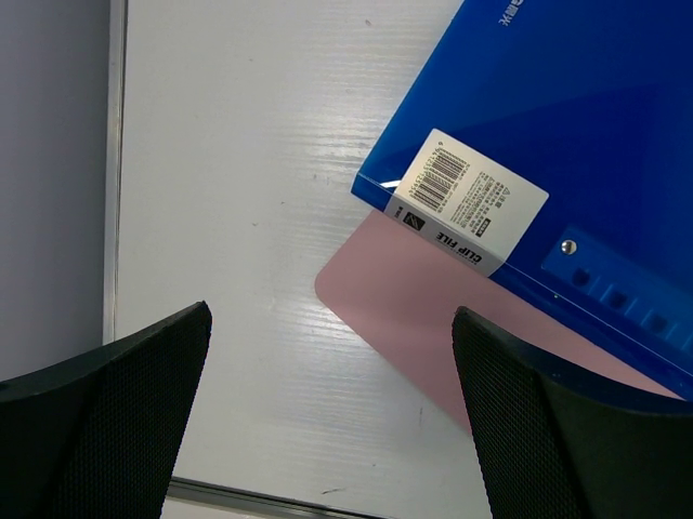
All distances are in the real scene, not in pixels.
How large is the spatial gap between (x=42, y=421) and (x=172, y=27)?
0.850 ft

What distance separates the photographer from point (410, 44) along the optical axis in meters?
0.237

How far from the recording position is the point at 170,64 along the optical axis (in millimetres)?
259

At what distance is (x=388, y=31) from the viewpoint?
238mm

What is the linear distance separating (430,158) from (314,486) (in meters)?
0.215

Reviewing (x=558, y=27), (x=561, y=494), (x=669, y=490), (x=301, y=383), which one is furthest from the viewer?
(x=301, y=383)

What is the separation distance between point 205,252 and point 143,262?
4.4cm

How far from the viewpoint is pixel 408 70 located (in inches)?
9.37

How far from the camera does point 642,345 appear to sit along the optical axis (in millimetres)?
224

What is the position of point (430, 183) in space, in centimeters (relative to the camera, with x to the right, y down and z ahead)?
(4.6, -4.3, 22.8)

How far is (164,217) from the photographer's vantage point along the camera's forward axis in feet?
0.882

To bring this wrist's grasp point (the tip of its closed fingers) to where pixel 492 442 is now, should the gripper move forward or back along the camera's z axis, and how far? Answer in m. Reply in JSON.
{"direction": "back", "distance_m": 0.042}

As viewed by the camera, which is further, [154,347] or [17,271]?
[17,271]

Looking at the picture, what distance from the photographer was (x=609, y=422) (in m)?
0.060

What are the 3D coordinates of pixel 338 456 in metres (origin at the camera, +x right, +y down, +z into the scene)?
(-0.004, 0.123, 0.267)

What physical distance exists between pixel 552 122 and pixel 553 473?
0.646 feet

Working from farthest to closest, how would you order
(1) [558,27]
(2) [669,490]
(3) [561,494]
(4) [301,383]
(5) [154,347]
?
(4) [301,383] > (1) [558,27] > (5) [154,347] > (3) [561,494] > (2) [669,490]

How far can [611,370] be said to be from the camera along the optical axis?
0.776 ft

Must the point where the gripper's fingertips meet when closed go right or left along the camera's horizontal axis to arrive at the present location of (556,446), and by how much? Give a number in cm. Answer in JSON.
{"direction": "right", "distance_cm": 4.4}

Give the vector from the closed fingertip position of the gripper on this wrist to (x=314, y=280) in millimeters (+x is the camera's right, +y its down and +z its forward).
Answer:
(-12, -7, 109)

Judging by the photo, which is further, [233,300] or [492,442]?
[233,300]

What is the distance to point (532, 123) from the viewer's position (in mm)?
223

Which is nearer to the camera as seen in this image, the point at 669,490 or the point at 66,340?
the point at 669,490

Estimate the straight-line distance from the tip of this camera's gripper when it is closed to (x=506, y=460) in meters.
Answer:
0.073

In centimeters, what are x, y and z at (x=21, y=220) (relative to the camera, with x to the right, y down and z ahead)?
(-20.5, -2.7, 26.5)

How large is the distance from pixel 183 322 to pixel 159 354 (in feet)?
0.058

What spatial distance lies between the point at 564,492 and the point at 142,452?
9.2 centimetres
